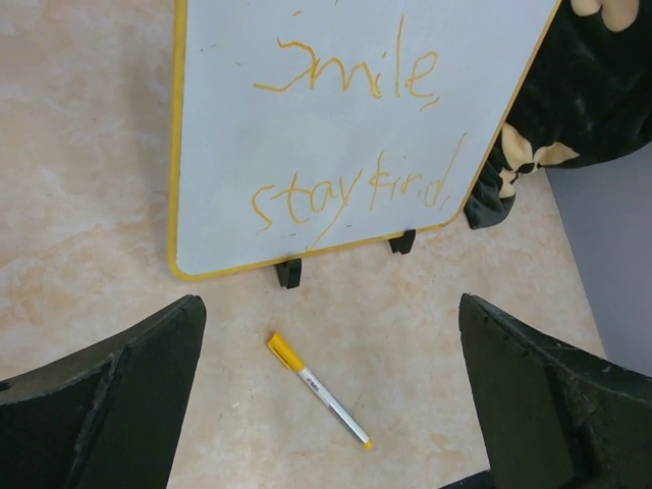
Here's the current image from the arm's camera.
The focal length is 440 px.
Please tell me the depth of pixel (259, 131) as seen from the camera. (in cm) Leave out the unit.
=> 30.8
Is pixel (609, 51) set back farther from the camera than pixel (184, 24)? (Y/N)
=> Y
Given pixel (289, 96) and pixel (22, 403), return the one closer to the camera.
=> pixel (22, 403)
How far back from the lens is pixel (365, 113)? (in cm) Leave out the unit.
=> 35.3
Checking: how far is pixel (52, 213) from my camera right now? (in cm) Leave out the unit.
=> 34.0
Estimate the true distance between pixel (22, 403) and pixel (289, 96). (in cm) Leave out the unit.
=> 27.4
